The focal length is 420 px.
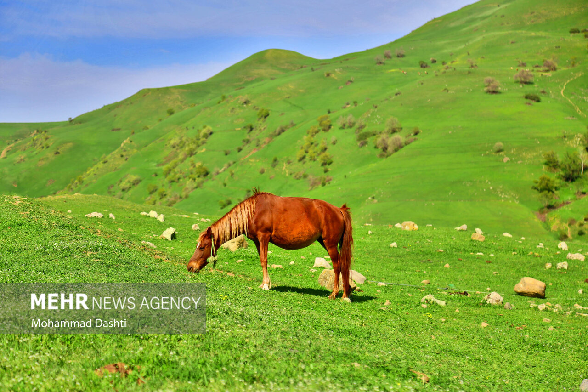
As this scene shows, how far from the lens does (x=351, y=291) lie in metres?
15.9

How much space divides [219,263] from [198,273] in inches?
194

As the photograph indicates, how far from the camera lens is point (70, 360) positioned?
24.2 ft

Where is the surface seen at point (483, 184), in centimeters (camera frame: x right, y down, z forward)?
(2884, -175, 6419)

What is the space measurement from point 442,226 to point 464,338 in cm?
4302

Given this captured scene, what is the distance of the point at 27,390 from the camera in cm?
630

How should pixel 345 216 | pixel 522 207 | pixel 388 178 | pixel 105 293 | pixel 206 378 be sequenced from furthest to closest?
1. pixel 388 178
2. pixel 522 207
3. pixel 345 216
4. pixel 105 293
5. pixel 206 378

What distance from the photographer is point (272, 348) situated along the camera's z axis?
8812 millimetres

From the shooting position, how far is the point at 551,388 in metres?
10.1

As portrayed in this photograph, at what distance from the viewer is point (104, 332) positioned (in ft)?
27.4

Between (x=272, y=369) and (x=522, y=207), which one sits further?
(x=522, y=207)

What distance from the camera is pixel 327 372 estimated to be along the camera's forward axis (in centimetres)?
816

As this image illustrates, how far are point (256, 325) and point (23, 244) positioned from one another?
10216 mm

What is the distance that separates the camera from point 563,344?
45.1 ft

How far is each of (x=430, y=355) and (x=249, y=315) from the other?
4778mm

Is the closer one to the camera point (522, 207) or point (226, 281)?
point (226, 281)

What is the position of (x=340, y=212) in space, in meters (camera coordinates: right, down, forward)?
(1.74, 0.61, 15.88)

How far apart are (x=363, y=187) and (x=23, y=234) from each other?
199 ft

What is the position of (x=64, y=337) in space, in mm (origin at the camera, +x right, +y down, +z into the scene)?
(-4405, 2716, 8078)

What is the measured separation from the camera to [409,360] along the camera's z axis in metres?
10.0

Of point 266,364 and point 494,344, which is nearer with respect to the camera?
point 266,364

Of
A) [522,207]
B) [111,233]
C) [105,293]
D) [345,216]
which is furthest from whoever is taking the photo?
[522,207]

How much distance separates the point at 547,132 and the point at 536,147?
634 cm
